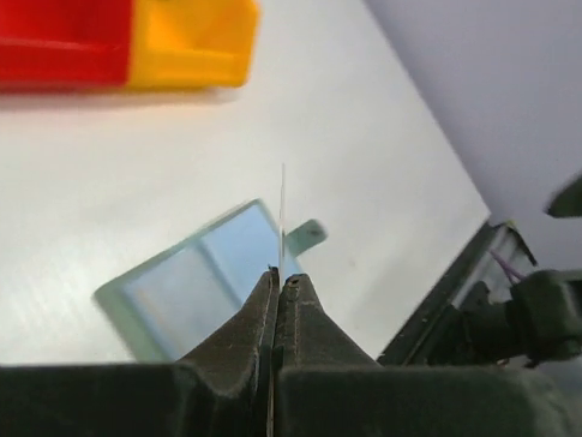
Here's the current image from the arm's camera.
<question>Quick one: depth of the spot at <534, 180>?</question>
<answer>It's about 0.737 metres away.</answer>
<question>depth from camera for the spot at <34, 162></question>
<answer>Around 0.305 metres.</answer>
<question>Work out how far the spot at <307, 123> is from the spot at <198, 311>.</question>
<answer>Estimated: 0.274 metres.</answer>
<question>Would you say the spot at <307, 123> is behind the spot at <453, 258>, depth-wise, from the camera's view?</question>
<answer>No.</answer>
<question>So how far away from us is the spot at <216, 9> in this picture?</question>
<answer>Depth: 0.421 metres.</answer>
<question>Compute the depth of the spot at <198, 311> in camera coordinates.</question>
<answer>0.324 metres from the camera.</answer>
<question>Give me the range from the camera to the spot at <66, 397>.</question>
<answer>The camera is 0.032 metres from the spot at <66, 397>.</answer>
<question>Distance between the spot at <66, 397> and the spot at <216, 9> please</question>
<answer>Estimated: 0.439 metres.</answer>
